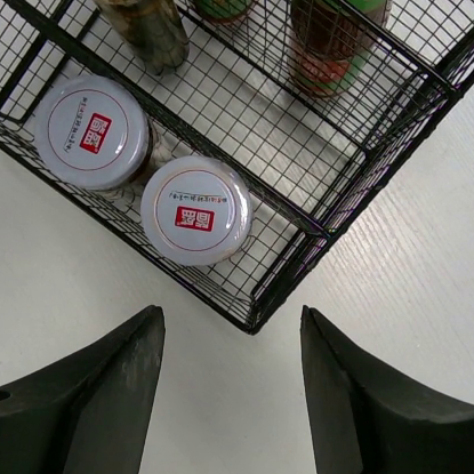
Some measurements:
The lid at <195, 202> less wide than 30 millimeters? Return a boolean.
false
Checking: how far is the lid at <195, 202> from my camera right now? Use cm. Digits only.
24.3
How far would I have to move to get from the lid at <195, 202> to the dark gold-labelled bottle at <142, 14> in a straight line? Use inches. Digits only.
4.4
